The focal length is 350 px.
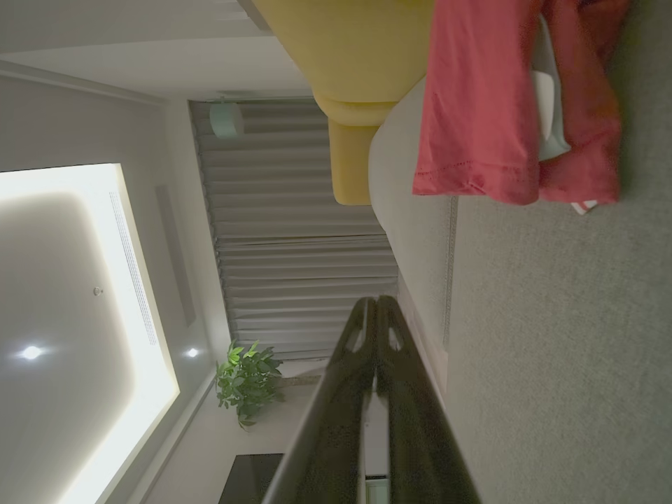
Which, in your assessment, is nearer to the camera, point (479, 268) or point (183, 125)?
point (479, 268)

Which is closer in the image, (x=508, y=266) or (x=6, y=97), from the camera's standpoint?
(x=508, y=266)

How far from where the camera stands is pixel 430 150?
236 mm

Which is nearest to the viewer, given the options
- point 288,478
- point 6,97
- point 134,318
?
point 288,478

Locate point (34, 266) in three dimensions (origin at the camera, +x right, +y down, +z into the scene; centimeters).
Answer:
(-185.5, 9.2, 226.2)

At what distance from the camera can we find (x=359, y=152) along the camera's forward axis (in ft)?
9.036

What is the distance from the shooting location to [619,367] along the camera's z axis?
131 mm

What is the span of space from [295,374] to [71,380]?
7.071 ft

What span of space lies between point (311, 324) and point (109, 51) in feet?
10.191

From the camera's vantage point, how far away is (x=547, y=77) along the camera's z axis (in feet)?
0.425

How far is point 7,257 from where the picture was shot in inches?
82.24

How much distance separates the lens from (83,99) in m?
2.595

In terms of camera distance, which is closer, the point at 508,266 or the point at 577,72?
the point at 577,72

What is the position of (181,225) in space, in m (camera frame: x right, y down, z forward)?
(-1.624, -0.277, 3.864)

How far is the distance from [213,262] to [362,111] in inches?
113.28

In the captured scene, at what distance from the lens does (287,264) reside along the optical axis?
13.021ft

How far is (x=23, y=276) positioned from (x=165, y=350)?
1.473 metres

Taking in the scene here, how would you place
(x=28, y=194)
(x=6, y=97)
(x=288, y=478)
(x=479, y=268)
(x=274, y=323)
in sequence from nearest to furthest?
1. (x=288, y=478)
2. (x=479, y=268)
3. (x=6, y=97)
4. (x=28, y=194)
5. (x=274, y=323)

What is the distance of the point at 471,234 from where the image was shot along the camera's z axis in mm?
314

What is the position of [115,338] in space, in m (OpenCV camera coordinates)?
(-1.782, 0.707, 2.913)

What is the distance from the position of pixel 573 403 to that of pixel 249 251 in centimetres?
394.2

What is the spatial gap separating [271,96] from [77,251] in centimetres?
205.8

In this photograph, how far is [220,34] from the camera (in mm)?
1654
